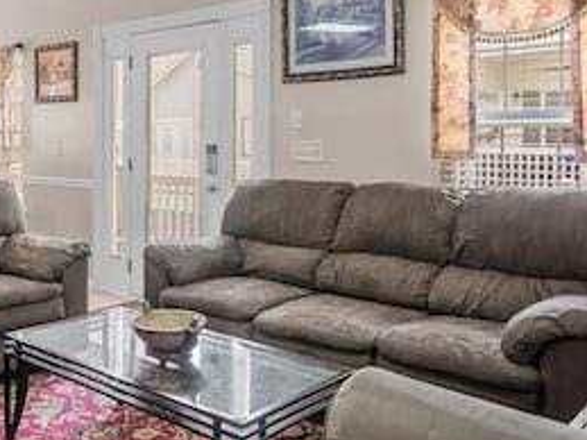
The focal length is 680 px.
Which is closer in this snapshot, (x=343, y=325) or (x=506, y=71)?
(x=343, y=325)

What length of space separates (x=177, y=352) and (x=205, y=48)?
9.02ft

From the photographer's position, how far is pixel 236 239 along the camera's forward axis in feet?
12.7

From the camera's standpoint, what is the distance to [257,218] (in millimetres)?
3842

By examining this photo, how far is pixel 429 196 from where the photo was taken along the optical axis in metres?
3.42

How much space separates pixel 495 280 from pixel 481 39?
124 centimetres

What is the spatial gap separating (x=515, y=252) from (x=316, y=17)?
6.02 ft

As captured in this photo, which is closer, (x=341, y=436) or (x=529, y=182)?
(x=341, y=436)

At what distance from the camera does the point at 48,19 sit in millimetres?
5533

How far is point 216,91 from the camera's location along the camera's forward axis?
179 inches

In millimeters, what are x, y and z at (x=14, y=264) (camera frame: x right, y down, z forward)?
(-1527, 241, 3553)

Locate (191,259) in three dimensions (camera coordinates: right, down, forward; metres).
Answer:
(-0.54, 0.20, 3.49)

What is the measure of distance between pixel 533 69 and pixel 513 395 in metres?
1.68

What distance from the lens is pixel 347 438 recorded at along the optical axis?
4.97 ft

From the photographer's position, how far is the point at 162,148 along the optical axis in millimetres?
4925

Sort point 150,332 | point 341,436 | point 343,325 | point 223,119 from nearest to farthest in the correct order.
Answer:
point 341,436
point 150,332
point 343,325
point 223,119

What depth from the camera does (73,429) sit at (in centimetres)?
284

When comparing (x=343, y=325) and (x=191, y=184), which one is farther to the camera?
(x=191, y=184)

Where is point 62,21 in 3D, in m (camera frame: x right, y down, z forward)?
(-1.98, -1.70, 5.43)

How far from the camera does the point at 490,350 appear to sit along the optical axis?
8.44ft

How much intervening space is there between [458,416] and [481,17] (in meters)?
2.55

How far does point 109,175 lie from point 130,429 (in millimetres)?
2784

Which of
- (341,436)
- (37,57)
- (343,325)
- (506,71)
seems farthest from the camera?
(37,57)
